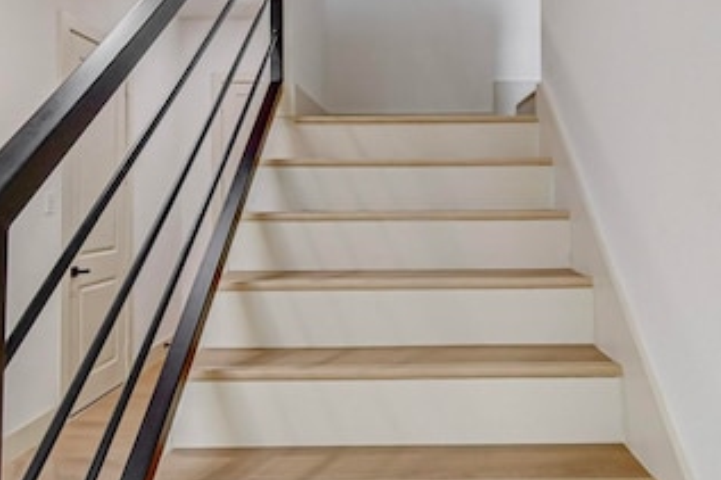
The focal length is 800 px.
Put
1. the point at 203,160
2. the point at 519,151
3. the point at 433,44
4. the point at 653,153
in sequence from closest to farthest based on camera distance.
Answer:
the point at 653,153 < the point at 519,151 < the point at 433,44 < the point at 203,160

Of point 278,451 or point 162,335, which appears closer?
point 278,451

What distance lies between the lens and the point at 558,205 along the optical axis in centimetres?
234

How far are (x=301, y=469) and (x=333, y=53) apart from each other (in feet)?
9.91

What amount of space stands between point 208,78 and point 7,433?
2710mm

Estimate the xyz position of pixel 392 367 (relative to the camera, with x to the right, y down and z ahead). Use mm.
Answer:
(70, 272, 1744)

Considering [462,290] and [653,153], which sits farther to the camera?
[462,290]

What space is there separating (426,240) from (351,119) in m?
0.77

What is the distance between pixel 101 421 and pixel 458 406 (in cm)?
269

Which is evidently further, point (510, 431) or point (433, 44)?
point (433, 44)

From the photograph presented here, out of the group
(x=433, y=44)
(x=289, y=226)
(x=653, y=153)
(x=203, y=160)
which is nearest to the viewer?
(x=653, y=153)

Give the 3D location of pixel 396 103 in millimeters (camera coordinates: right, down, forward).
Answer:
(198, -739, 4270)

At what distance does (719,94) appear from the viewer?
1155 mm

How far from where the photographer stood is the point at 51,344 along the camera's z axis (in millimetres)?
3783

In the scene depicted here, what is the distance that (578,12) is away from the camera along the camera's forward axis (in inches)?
83.0

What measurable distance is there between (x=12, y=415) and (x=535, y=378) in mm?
2547

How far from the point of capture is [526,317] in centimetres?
196

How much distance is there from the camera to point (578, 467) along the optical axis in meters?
1.56

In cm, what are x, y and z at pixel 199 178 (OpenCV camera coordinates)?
(-107, -41, 529)

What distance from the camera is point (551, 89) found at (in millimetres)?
2498

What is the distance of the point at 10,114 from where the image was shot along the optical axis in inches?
131

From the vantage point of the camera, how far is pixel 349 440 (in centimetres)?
174

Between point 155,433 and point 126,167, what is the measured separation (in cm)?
52
